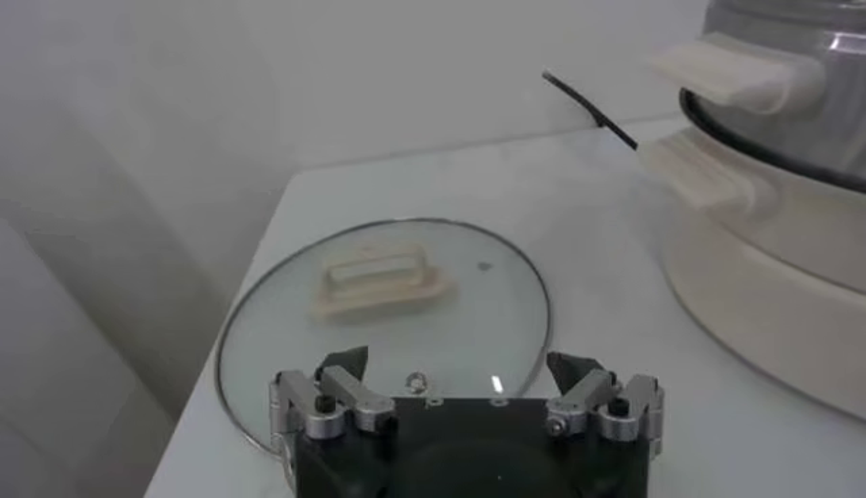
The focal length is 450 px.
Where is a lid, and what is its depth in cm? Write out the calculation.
Location: (422, 290)
Edge pixels: (217, 357), (544, 288)
Span in pixels = sqrt((544 - 217)^2 + (357 - 288)^2) = 334 px
Real span ≈ 28.1 cm
Distance from the camera = focal length * real span / span in pixels = 450 * 28.1 / 334 = 37.9 cm
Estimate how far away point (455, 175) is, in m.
0.581
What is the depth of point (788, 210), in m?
0.240
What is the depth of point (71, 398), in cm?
55.4
